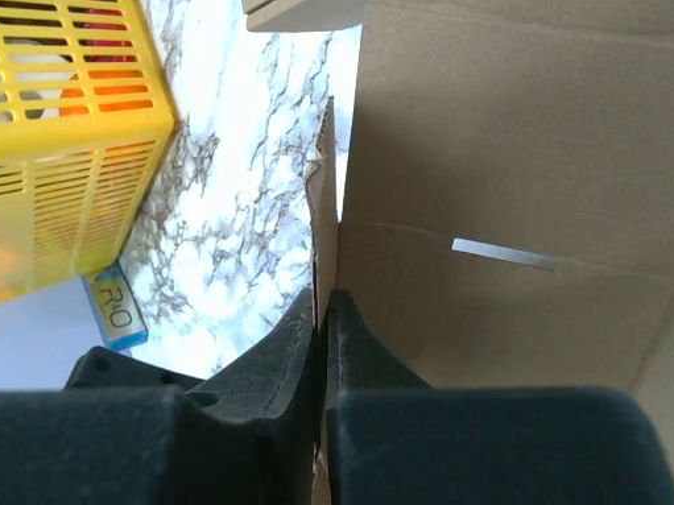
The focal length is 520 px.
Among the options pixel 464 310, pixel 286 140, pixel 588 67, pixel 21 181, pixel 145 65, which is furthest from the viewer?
pixel 145 65

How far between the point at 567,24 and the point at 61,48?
1.260 feet

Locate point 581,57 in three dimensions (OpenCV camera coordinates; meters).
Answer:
(0.054, -0.043, 0.112)

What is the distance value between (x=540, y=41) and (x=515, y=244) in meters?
0.049

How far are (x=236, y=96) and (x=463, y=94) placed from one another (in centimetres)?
24.3

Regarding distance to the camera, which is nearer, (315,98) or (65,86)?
(315,98)

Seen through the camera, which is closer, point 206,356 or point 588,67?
point 588,67

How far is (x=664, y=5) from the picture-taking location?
103 millimetres

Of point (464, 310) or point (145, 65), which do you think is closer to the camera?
point (464, 310)

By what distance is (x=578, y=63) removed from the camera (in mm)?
113

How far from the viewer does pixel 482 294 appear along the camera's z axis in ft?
0.458

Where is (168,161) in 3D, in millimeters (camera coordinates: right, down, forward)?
(-155, -84, 474)

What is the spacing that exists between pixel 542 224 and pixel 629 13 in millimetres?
50

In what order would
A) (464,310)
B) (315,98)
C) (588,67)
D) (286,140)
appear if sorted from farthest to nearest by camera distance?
(286,140) > (315,98) > (464,310) > (588,67)

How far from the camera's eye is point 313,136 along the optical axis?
27.7 centimetres

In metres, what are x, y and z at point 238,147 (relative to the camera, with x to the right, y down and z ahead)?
(-0.067, -0.072, 0.352)

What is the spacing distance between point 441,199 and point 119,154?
1.166ft

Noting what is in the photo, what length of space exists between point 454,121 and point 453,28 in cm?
2.2

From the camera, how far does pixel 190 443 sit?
0.123 feet

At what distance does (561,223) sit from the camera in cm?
12.7

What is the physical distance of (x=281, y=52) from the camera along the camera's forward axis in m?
0.283

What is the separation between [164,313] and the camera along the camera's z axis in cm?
60.1

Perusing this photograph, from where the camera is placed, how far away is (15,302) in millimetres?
786
